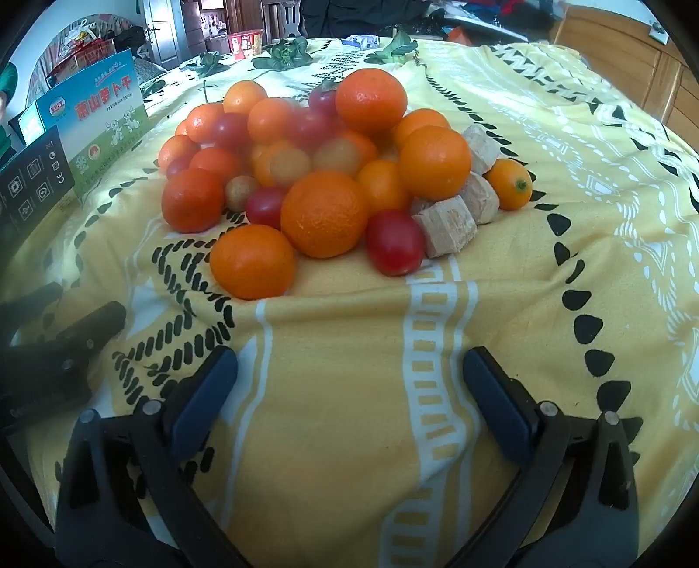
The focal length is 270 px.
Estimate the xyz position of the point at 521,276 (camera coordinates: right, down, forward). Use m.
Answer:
(0.087, -0.001, 0.113)

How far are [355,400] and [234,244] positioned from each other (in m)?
0.078

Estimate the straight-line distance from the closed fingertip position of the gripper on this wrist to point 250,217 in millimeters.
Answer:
89

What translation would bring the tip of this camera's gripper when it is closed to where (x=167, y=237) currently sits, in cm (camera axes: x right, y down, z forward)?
(-10.6, -6.1, 0.3)

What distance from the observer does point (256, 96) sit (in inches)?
6.16

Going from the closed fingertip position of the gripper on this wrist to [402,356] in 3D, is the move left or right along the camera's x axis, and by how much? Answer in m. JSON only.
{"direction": "right", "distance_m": 0.020}

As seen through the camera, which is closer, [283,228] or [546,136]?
[283,228]

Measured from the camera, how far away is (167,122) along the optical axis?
260mm

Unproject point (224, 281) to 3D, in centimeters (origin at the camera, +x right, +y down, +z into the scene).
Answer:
(-5.2, 0.1, 10.7)

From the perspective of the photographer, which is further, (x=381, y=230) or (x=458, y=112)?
(x=458, y=112)

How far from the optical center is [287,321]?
101 millimetres

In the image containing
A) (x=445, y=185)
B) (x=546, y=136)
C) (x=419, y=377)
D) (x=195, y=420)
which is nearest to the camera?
(x=195, y=420)

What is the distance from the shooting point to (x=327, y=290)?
0.118 m

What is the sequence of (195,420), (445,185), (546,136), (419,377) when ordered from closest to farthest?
(195,420), (419,377), (445,185), (546,136)

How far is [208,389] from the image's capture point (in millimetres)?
76

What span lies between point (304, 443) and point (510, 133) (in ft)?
0.944

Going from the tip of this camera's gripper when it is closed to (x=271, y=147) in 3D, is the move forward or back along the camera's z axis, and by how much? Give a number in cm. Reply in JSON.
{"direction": "forward", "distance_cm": 2.4}

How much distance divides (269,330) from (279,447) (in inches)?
1.81

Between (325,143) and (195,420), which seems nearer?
(195,420)

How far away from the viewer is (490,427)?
72mm

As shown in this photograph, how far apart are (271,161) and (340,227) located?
0.209 ft

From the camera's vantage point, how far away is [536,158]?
166mm

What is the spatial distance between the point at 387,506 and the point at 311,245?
103mm

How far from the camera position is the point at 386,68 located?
38.5 centimetres

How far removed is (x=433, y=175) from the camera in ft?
0.362

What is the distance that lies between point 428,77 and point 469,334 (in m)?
0.439

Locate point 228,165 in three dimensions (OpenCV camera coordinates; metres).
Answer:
(-0.078, -0.075, 0.155)
